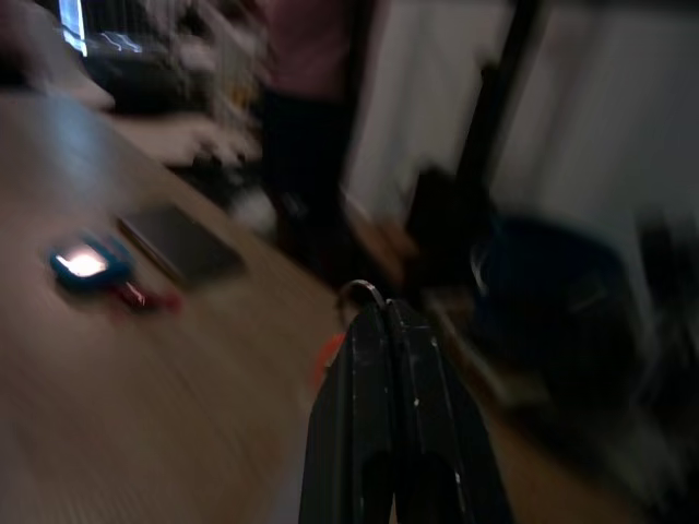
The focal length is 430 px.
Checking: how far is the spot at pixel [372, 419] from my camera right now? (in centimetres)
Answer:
I'd estimate 7.0cm.
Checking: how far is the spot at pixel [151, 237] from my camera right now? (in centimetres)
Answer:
I'd estimate 53.4cm.
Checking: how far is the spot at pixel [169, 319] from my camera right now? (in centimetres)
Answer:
I'd estimate 42.7cm.
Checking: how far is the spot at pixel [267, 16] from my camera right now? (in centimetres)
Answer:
I'd estimate 90.7cm.
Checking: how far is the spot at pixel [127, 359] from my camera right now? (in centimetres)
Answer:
I'd estimate 37.8cm.
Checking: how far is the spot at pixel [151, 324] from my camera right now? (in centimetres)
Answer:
I'd estimate 41.6cm.
